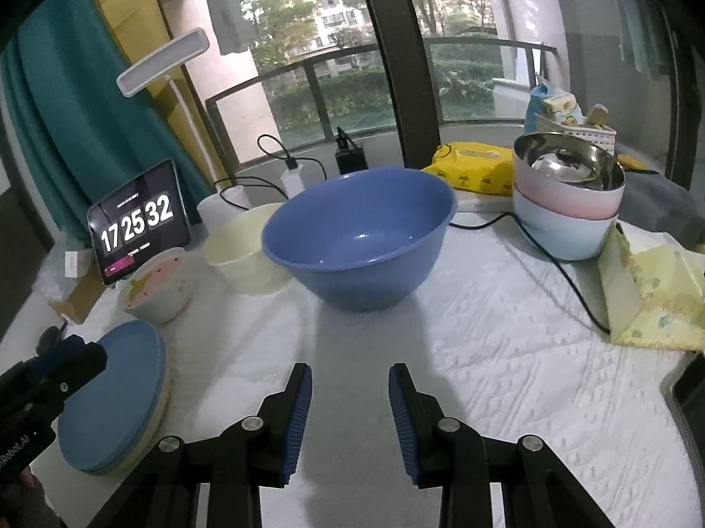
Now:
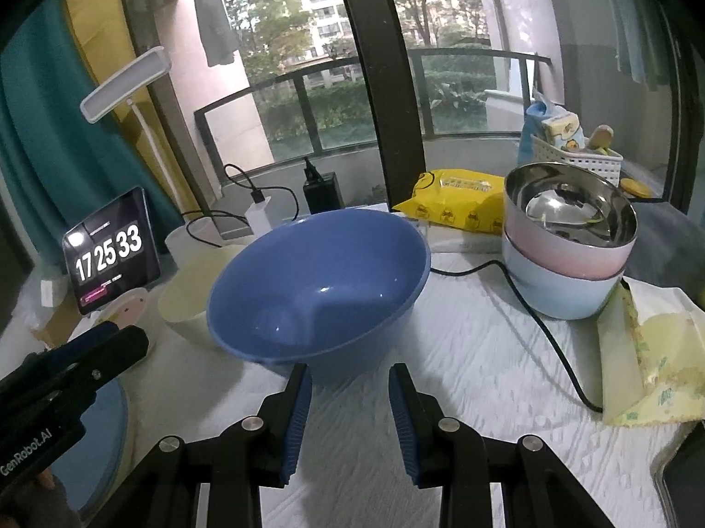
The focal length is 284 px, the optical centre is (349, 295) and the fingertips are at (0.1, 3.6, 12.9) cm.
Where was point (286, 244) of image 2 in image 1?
[325, 198]
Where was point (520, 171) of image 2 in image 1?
[525, 138]
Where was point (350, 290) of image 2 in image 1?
[383, 236]
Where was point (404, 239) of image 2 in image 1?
[431, 189]
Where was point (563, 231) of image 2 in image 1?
[563, 183]
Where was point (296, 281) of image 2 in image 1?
[335, 231]
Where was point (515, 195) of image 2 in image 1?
[522, 155]
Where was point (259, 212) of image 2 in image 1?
[294, 176]
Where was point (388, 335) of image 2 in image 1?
[421, 266]
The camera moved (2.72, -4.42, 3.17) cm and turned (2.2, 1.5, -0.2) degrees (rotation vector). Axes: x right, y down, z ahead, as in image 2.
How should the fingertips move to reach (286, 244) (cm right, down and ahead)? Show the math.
Same point in image 1: (325, 198)
Lens distortion: too large to triangulate
Estimated depth: about 25.4 cm
Right of the camera: about -5.8 cm
Down from the camera: about -4.7 cm
Offset = (right, down, depth) - fingertips = (-5.8, -4.7, 25.4) - (0.1, 3.6, 12.9) = (-5.9, -8.3, 12.5) cm
Between the fingers? no
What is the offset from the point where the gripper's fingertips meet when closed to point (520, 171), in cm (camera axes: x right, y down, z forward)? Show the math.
Same point in image 1: (525, 138)
Lens distortion: too large to triangulate
Estimated depth: about 19.1 cm
Right of the camera: about 14.4 cm
Down from the camera: about -10.5 cm
Offset = (right, down, depth) - fingertips = (14.4, -10.5, 19.1) - (0.1, 3.6, 12.9) = (14.3, -14.1, 6.2) cm
Between the fingers? no
